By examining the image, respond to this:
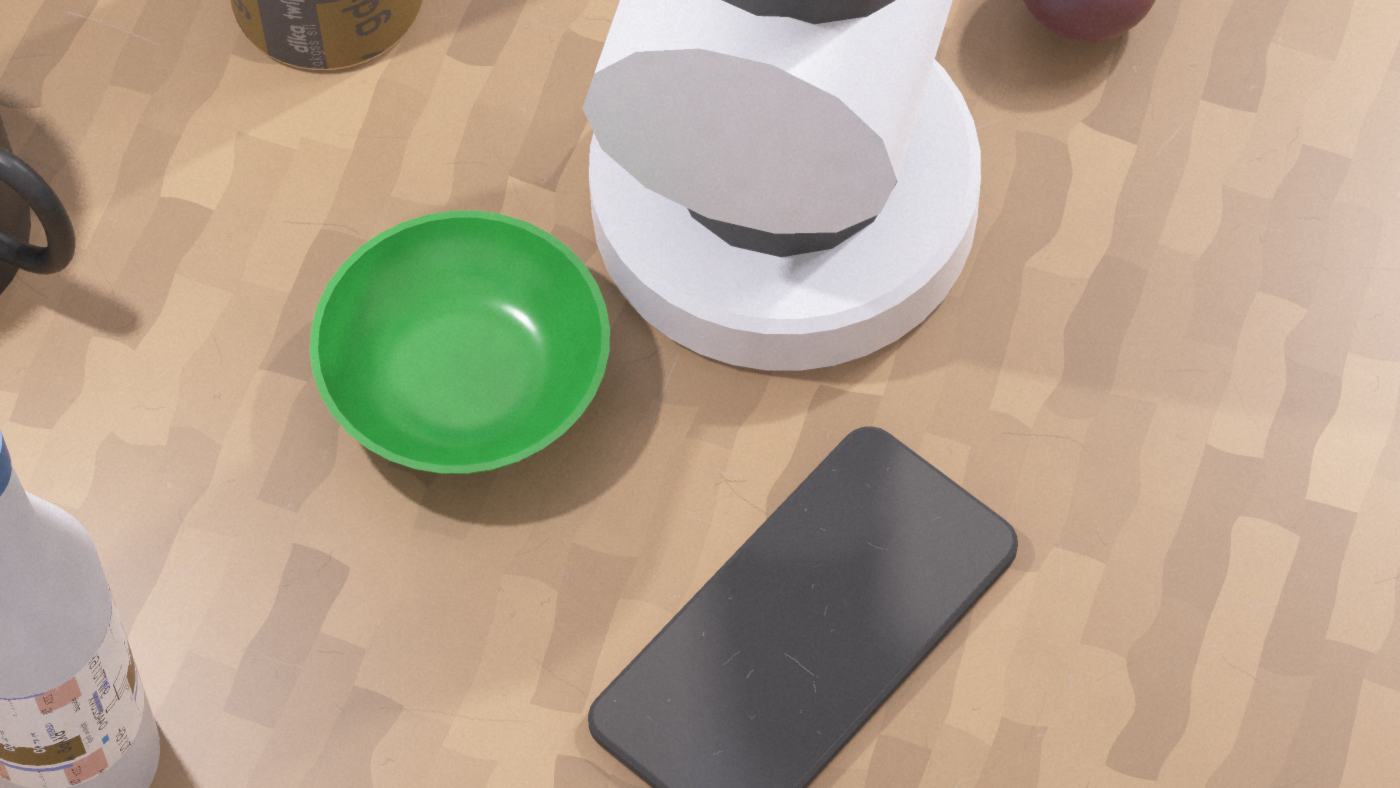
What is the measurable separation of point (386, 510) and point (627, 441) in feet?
0.29

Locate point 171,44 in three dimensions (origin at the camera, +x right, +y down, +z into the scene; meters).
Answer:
(-0.201, -0.133, 1.506)

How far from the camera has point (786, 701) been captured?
1.36m

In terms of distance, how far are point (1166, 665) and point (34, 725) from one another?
390 mm

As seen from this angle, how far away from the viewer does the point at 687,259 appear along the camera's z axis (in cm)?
141.8

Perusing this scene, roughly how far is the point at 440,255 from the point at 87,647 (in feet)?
0.82

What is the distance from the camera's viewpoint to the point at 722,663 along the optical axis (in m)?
1.37

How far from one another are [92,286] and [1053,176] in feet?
1.17

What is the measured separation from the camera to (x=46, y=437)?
1428 mm

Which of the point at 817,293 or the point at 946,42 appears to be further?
the point at 946,42

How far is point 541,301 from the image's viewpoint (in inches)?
56.66

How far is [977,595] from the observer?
1385 millimetres

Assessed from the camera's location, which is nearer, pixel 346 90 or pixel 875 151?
pixel 875 151

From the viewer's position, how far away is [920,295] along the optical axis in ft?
4.66

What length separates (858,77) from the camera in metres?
1.29

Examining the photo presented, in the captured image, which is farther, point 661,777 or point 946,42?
point 946,42

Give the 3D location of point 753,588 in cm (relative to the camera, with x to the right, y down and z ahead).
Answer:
(1.9, 6.8, 138.6)
